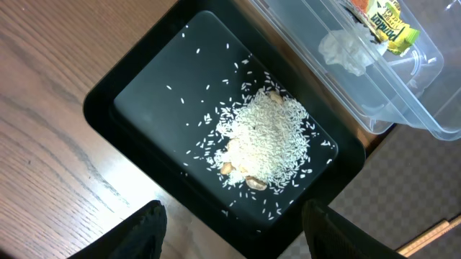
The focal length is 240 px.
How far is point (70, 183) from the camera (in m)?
0.272
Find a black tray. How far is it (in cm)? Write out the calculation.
Location: (137, 111)
Edges: (139, 42), (302, 201)
Size in pixels = √((302 - 139)² + (201 - 42)²) = 228 px
Real size ≈ 26.9 cm
Distance = focal length · real size / size in pixels = 240 · 26.9 / 228 = 28.3 cm
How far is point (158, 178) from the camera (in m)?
0.261
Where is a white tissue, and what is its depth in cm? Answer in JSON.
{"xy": [341, 50], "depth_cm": 24.0}
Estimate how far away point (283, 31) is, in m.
0.278
